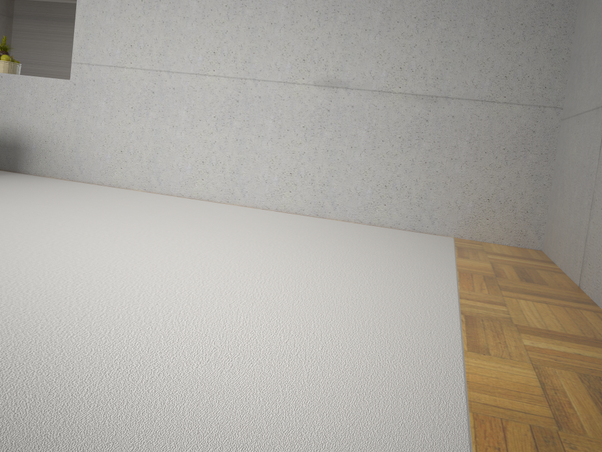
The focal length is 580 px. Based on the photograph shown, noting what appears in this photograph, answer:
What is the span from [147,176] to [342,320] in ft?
12.6

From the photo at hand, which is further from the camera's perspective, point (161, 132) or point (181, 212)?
point (161, 132)

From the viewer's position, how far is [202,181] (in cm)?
550

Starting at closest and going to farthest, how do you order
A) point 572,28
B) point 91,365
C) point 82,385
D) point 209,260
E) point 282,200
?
point 82,385, point 91,365, point 209,260, point 572,28, point 282,200

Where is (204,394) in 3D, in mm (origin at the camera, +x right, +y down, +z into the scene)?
(-248, 428, 1507)

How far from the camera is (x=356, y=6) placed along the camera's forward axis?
495 cm

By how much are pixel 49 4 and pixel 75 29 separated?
5560mm

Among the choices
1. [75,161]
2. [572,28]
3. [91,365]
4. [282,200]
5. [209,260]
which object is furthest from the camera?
[75,161]

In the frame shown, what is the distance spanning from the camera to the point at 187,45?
5.38m

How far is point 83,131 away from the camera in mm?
5756

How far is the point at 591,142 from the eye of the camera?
3565mm

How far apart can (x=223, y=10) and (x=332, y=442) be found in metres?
4.71

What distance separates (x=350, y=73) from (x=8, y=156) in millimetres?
3684

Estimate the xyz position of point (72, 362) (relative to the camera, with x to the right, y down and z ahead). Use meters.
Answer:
(-0.62, 0.37, 1.60)

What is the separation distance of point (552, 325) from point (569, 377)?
64 cm

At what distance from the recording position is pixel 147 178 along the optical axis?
18.5ft

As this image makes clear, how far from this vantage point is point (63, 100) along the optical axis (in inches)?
227

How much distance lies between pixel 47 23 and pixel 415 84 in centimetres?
819

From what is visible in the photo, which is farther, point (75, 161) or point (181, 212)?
point (75, 161)

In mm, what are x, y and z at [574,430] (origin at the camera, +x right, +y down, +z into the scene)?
(722, 536, 1552)

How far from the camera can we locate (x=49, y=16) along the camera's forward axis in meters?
10.3

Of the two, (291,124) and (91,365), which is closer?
(91,365)

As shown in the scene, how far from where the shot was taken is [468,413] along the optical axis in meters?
1.58
